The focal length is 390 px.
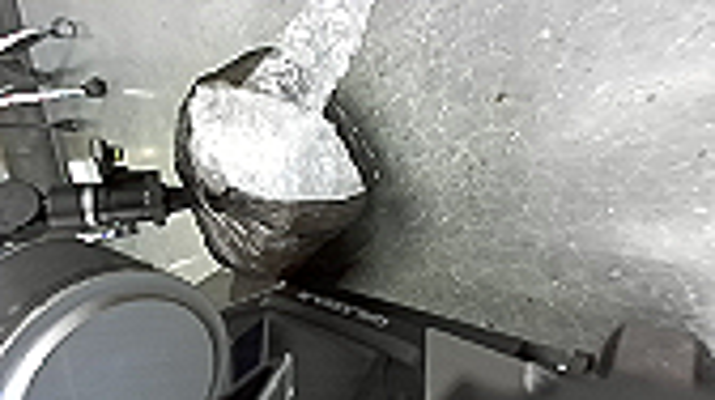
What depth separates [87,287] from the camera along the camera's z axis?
0.720 feet

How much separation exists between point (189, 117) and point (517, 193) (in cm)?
42.1

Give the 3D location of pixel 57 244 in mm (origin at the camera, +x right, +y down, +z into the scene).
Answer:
(-207, 31, 266)

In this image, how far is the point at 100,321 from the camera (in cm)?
21.9

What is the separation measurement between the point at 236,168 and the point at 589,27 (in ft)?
1.298

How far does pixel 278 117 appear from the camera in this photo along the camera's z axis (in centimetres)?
43.3

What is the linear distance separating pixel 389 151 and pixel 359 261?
0.199 metres

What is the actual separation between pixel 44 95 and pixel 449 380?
5.111ft

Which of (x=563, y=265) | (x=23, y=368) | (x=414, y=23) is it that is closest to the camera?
(x=23, y=368)

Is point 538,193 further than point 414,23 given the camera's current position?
No

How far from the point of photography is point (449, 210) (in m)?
0.520

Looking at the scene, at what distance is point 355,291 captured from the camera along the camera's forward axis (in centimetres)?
66.5

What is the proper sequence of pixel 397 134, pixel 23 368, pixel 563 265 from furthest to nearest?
pixel 397 134, pixel 563 265, pixel 23 368

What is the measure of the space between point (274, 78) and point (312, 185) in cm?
14.5

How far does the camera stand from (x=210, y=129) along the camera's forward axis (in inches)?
17.47

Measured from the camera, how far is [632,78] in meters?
0.366

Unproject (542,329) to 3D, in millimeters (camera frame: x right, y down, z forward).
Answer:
(226, 158, 467)

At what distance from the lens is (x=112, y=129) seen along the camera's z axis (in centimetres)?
137.5

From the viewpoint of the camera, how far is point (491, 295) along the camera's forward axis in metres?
0.503

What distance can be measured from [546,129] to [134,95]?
1200 mm

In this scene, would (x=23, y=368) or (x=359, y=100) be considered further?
(x=359, y=100)

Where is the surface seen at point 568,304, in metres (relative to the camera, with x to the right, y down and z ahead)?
(0.243, 0.120, 0.442)
